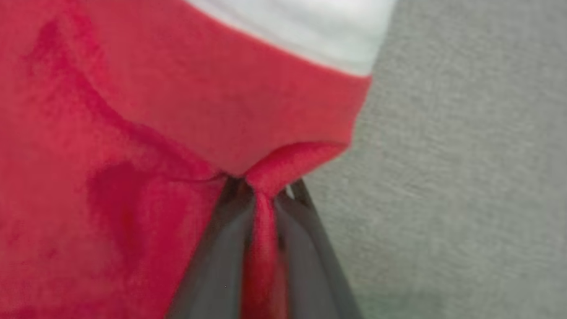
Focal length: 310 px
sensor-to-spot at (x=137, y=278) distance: 10.2 cm.
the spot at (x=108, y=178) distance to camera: 10.6 cm.
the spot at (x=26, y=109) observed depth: 10.5 cm.
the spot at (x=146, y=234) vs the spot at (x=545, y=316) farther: The spot at (x=545, y=316).
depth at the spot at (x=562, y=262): 13.1 cm.
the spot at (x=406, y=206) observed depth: 12.3 cm.
